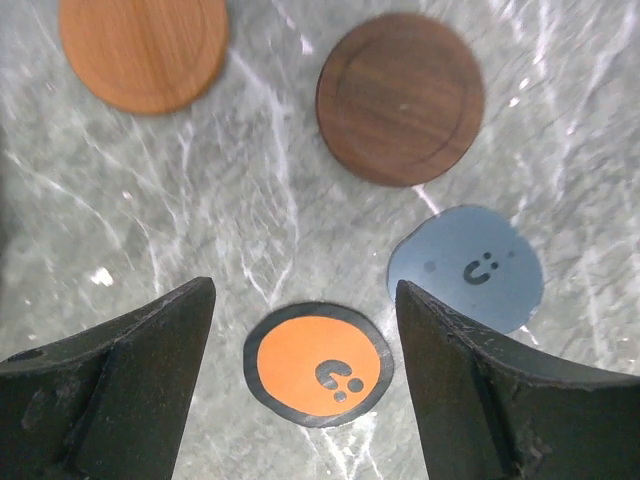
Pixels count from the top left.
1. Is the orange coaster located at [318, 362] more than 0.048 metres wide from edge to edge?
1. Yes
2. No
1.
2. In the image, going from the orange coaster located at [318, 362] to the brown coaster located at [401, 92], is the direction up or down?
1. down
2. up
2.
